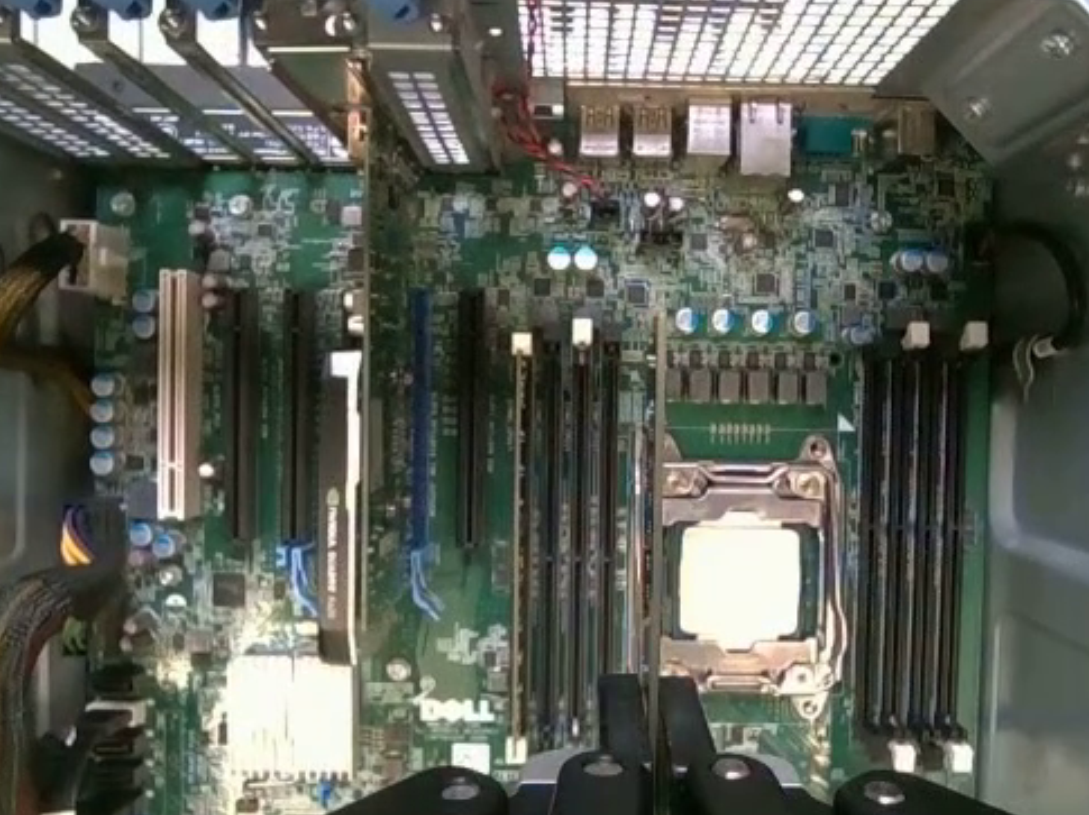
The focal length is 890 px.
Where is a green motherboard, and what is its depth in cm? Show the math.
Pixel: (548, 322)
Opposite edges: (131, 532), (981, 435)
Size in the image = sqrt((981 - 131)**2 + (532 - 435)**2) = 856 px
Real size ~ 30.4 cm
Depth = focal length * real size / size in the image = 890 * 30.4 / 856 = 31.6 cm
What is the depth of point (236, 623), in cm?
31.8
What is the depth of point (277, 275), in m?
0.32
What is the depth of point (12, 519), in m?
0.28
